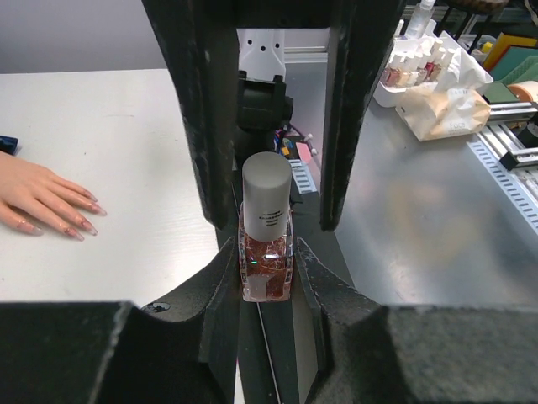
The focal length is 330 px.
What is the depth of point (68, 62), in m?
0.640
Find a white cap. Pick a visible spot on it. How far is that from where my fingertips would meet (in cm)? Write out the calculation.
Where the fingertips would meet: pixel (267, 245), depth ≈ 14.9 cm
White cap: pixel (266, 170), depth ≈ 10.6 cm
Ahead = object depth - fingertip depth = 10.6 - 14.9 = -4.3 cm
Right of the fingertips ≈ 0.0 cm
Down from the fingertips ≈ -2.9 cm
Total distance = sqrt(ahead^2 + right^2 + down^2) = sqrt((-4.3)^2 + 0.0^2 + (-2.9)^2) = 5.2 cm
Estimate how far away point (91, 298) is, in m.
0.391
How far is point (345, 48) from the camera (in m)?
0.080
